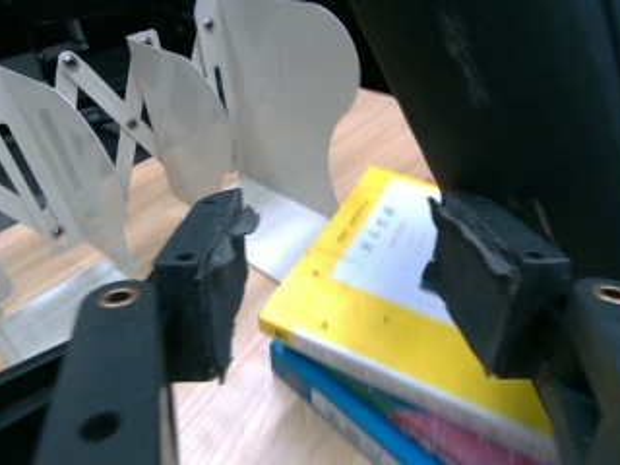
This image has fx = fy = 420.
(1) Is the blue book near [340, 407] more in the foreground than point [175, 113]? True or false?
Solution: true
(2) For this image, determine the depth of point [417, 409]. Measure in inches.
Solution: 7.5 in
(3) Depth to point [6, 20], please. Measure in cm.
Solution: 154.9 cm
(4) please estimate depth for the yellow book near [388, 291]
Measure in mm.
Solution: 225 mm
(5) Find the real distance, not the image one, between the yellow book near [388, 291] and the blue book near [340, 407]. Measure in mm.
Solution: 65 mm
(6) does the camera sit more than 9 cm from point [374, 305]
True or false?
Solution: true
